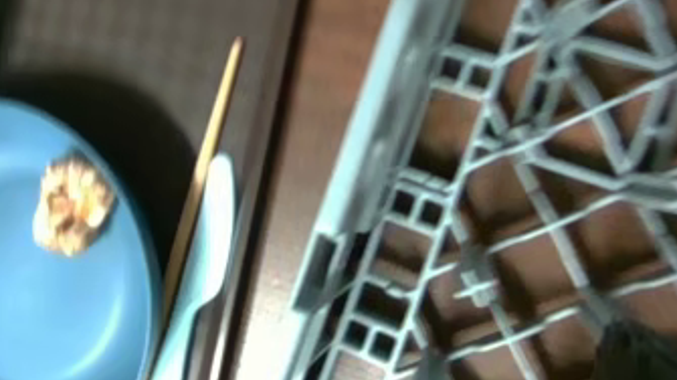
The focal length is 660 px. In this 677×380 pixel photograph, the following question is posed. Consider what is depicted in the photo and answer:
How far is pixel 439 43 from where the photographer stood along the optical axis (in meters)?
0.30

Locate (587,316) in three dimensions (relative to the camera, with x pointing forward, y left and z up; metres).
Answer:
(0.307, -0.108, -0.055)

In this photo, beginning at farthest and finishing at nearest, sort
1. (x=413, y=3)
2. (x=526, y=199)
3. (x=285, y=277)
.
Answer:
1. (x=285, y=277)
2. (x=526, y=199)
3. (x=413, y=3)

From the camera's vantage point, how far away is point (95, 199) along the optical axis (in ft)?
1.10

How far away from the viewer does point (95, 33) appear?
35.7 centimetres

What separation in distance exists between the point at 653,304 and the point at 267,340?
182 mm

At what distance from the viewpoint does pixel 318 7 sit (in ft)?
1.10

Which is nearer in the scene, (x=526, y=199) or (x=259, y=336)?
(x=526, y=199)

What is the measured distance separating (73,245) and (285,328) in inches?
6.26

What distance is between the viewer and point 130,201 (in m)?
0.31

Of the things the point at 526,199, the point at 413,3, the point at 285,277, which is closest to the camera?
the point at 413,3

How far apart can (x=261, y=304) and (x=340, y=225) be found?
0.12m

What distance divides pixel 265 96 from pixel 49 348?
19.3 cm

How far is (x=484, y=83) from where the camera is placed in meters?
0.32

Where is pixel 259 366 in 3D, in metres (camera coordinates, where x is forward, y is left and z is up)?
(0.350, 0.042, -0.093)

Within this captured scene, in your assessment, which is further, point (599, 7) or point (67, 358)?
point (67, 358)

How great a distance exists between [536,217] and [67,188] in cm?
23.7

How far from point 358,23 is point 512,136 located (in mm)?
95

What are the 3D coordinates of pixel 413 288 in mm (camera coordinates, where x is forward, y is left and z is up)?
(320, -34, -46)

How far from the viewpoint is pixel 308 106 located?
339mm

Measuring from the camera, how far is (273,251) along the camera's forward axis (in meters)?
0.35

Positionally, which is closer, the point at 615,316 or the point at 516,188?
the point at 615,316

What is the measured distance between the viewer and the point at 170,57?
349mm
